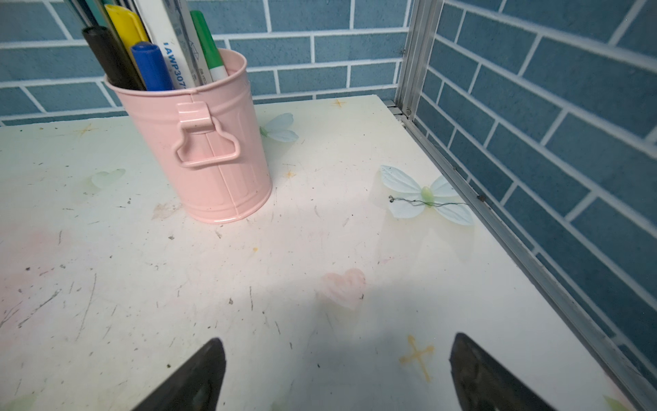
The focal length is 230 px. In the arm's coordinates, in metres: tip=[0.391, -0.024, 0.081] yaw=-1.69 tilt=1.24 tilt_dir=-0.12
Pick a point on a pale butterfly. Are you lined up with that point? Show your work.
Pale butterfly: pixel (426, 199)
Where the gripper would land if lowered vertically: (331, 387)
Error right in the picture: about 0.108 m
Error up in the picture: about 0.164 m
Picture right, in the arm's axes = (cos(yaw), sin(yaw)) = (cos(-1.69), sin(-1.69)) = (-0.119, -0.993)
Picture up, in the arm's axes = (-sin(yaw), cos(yaw)) = (0.993, -0.119)
Move = error right * picture right + error up * picture up = 0.108 * (-0.119, -0.993) + 0.164 * (0.993, -0.119) = (0.150, -0.127) m
Target = tip + move = (0.391, -0.024) + (0.150, -0.127) = (0.541, -0.151) m
Length of the move = sqrt(0.150^2 + (-0.127)^2) = 0.197 m
Lined up (within 0.02 m)? 0.197 >= 0.02, so no
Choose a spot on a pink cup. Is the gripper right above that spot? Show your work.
Pink cup: pixel (209, 149)
Where the gripper would land if lowered vertically: (331, 387)
Error right in the picture: about -0.092 m
Error up in the picture: about 0.126 m
Picture right, in the arm's axes = (cos(yaw), sin(yaw)) = (cos(-1.69), sin(-1.69)) = (-0.119, -0.993)
Picture up, in the arm's axes = (-sin(yaw), cos(yaw)) = (0.993, -0.119)
Move = error right * picture right + error up * picture up = -0.092 * (-0.119, -0.993) + 0.126 * (0.993, -0.119) = (0.136, 0.076) m
Target = tip + move = (0.391, -0.024) + (0.136, 0.076) = (0.527, 0.052) m
Length of the move = sqrt(0.136^2 + 0.076^2) = 0.156 m
Lined up (within 0.02 m)? 0.156 >= 0.02, so no
